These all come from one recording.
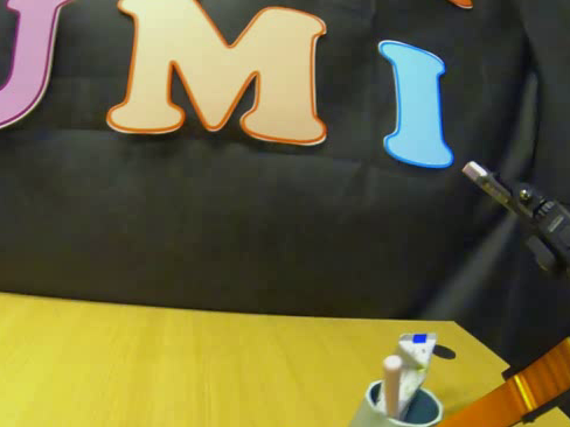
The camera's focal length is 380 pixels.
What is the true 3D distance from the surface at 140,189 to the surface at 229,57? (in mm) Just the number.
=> 284
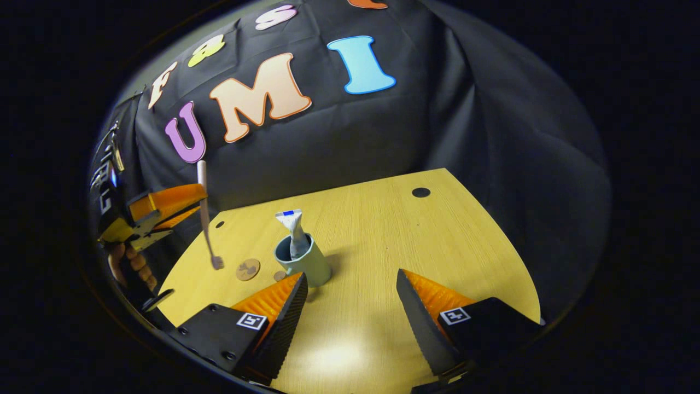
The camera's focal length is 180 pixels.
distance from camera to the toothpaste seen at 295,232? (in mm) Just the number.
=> 266
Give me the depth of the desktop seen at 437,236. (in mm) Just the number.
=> 324
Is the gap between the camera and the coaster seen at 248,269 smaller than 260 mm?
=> No
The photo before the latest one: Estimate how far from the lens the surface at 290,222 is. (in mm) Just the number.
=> 640
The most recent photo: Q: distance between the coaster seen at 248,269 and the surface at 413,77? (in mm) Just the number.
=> 804
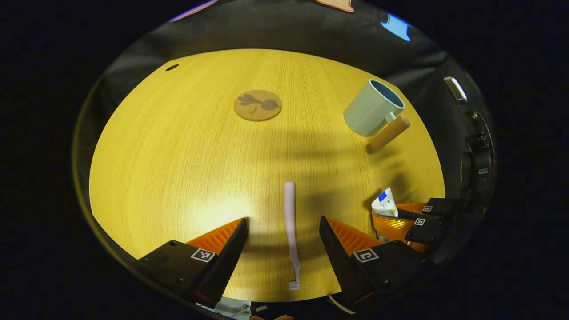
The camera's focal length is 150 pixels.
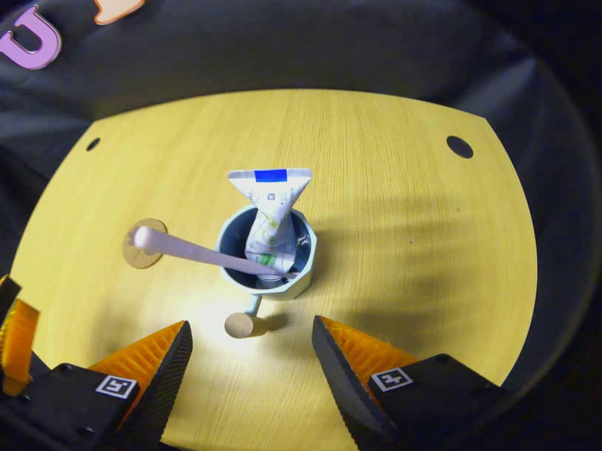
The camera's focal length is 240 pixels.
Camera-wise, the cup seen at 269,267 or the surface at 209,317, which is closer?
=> cup seen at 269,267
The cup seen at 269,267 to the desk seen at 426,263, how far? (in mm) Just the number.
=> 193
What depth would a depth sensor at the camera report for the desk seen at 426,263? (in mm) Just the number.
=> 256
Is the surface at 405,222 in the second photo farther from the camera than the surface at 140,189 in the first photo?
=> No
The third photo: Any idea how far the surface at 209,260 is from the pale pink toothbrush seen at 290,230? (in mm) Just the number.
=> 113
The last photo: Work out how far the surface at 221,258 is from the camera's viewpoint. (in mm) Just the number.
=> 132
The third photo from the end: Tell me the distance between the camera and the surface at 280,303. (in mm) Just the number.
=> 90
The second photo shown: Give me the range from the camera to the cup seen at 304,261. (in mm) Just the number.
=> 246
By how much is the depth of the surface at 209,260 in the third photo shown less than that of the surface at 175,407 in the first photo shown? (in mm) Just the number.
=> 289
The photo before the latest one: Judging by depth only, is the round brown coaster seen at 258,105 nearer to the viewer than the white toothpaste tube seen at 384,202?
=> No
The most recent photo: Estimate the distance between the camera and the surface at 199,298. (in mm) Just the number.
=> 252
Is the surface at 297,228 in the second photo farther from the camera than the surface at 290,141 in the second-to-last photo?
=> Yes
